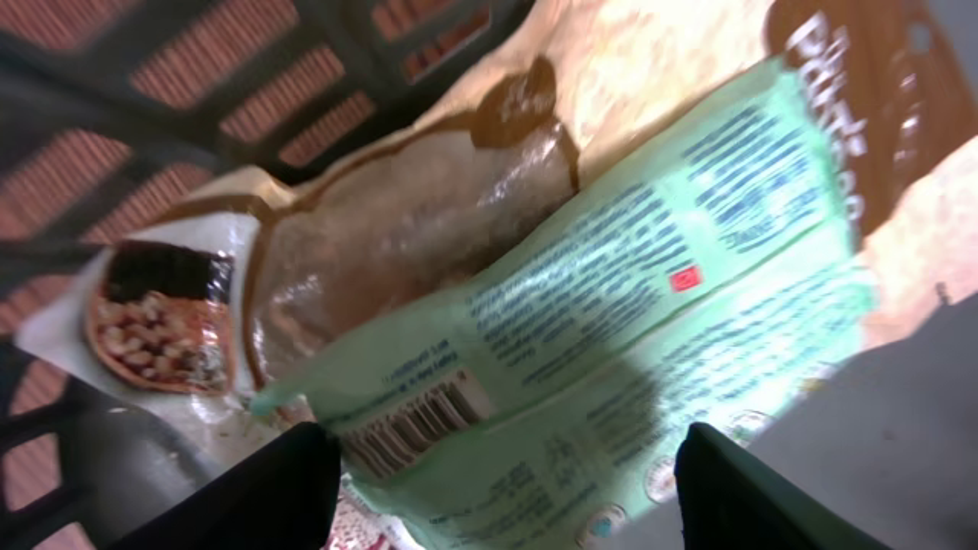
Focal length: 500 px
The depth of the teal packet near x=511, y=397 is 0.093m.
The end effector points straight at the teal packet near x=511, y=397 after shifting 0.005m right and 0.011m up.
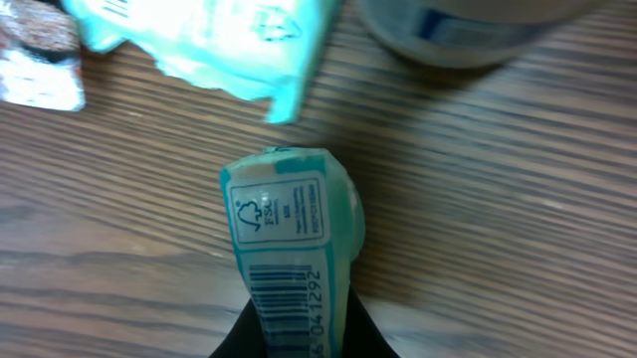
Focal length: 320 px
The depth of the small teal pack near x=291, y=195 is 0.061m.
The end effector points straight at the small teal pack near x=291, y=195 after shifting 0.004m left and 0.043m up.
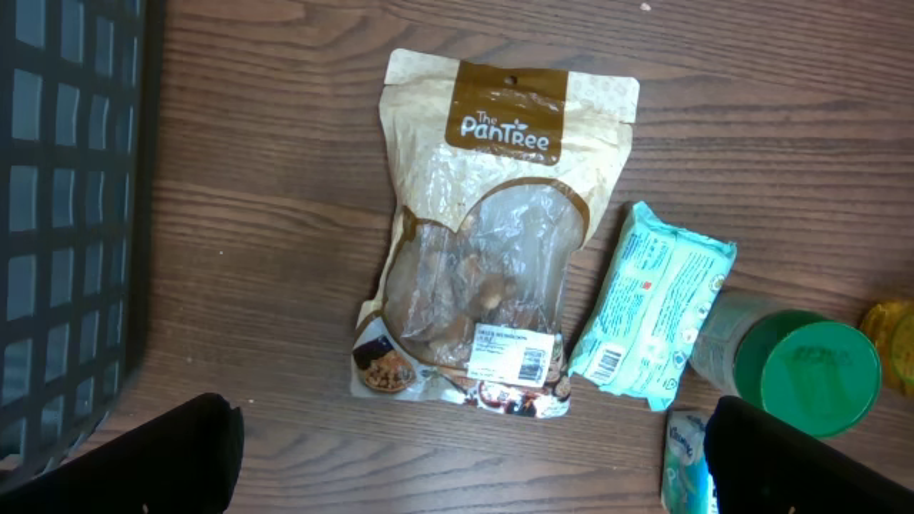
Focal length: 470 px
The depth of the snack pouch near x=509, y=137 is 0.278m.
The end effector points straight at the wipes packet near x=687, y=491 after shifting 0.150m right and 0.197m down.
